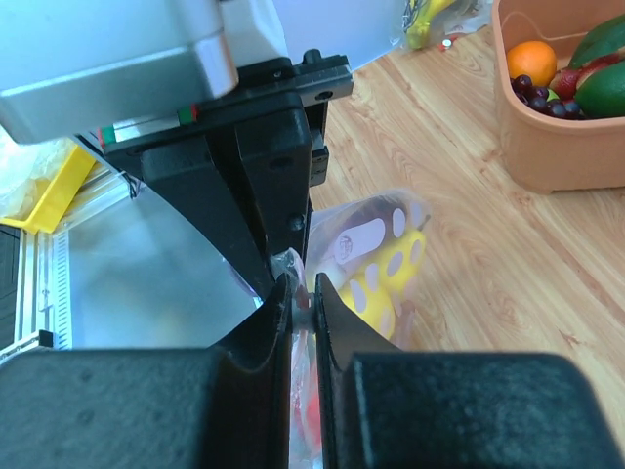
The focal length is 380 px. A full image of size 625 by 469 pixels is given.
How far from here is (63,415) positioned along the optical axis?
0.03 metres

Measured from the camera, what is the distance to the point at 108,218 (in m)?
0.78

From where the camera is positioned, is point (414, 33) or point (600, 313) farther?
point (414, 33)

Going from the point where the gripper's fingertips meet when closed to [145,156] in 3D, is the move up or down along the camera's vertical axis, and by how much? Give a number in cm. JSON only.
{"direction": "up", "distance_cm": 4.2}

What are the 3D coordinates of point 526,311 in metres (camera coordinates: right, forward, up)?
(0.272, 0.466, -0.097)

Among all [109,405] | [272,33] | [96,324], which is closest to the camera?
[109,405]

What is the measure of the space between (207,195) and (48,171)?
854 millimetres

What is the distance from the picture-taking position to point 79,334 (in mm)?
665

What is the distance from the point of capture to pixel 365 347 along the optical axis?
79 millimetres

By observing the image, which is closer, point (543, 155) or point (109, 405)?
point (109, 405)

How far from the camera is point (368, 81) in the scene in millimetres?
733

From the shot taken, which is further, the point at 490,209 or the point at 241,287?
the point at 241,287

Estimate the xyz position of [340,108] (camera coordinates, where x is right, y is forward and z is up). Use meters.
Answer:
(0.061, 0.723, 0.237)

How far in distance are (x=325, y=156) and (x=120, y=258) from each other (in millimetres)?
671

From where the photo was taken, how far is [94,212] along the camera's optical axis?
803mm

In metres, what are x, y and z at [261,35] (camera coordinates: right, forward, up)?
(-0.012, 0.100, 0.052)

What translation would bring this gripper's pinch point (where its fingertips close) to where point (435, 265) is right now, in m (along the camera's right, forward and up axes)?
(0.178, 0.379, -0.025)

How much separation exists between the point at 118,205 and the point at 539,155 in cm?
75.7

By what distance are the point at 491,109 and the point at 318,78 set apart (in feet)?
1.98

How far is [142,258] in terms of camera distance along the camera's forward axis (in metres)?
0.70

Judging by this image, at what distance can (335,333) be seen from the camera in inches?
3.41

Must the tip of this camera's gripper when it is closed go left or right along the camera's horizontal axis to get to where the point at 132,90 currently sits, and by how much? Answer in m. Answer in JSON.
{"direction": "left", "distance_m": 0.028}

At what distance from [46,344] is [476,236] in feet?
2.41

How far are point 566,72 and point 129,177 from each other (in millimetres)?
787

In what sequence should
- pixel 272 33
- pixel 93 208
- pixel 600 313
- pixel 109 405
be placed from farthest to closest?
pixel 93 208
pixel 600 313
pixel 272 33
pixel 109 405

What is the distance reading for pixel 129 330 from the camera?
0.64m

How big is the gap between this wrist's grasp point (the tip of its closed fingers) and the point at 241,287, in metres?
0.47
